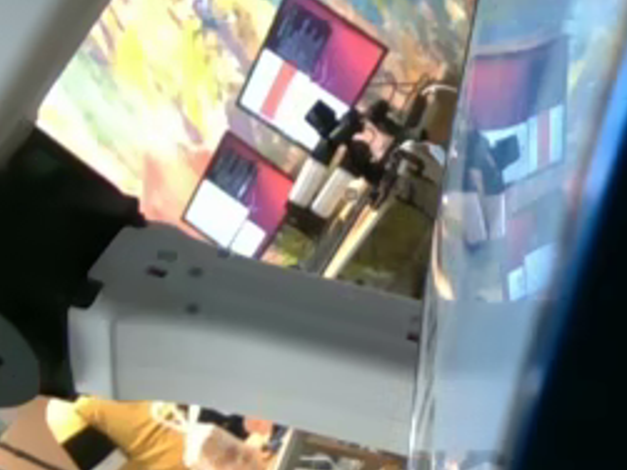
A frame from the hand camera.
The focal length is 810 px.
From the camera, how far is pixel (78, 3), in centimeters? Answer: It's roughly 25.5 centimeters from the lens.
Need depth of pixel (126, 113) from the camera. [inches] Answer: Pixel (126, 113) sits about 121.5 inches away.
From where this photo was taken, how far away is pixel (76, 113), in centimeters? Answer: I'd estimate 316.0 centimeters.
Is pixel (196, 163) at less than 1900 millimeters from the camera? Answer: nope
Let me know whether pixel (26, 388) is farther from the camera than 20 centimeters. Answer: yep
